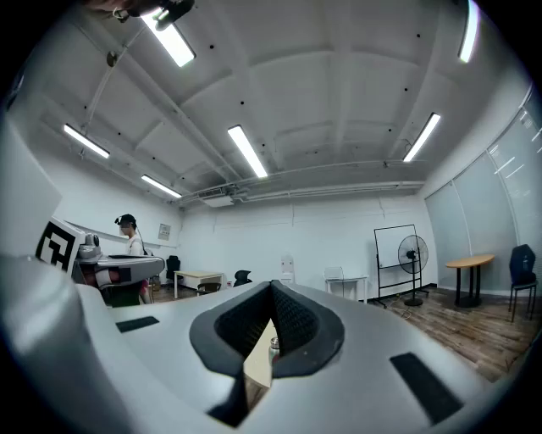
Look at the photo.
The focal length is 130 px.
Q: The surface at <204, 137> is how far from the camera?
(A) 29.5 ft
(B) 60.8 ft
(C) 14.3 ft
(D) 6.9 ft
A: D
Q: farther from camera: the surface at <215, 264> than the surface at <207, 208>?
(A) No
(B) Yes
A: A
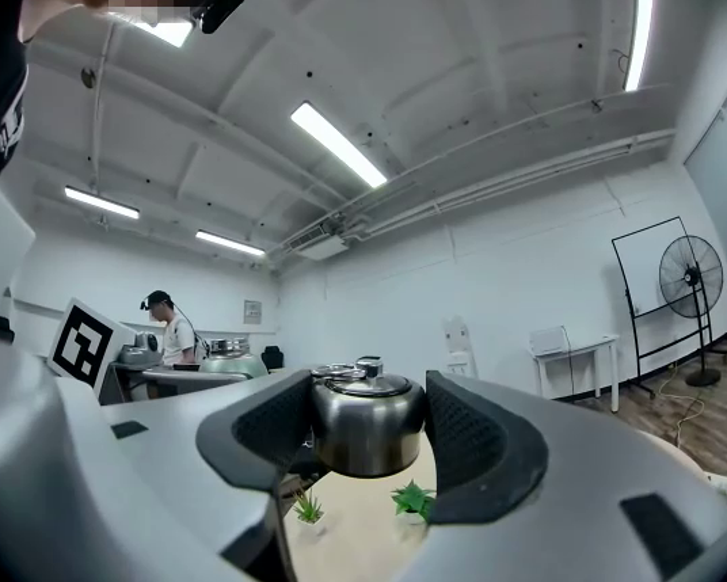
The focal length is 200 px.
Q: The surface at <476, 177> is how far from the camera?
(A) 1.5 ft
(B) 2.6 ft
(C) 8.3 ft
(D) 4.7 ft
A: C
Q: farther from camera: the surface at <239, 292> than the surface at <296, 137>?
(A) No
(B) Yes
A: B
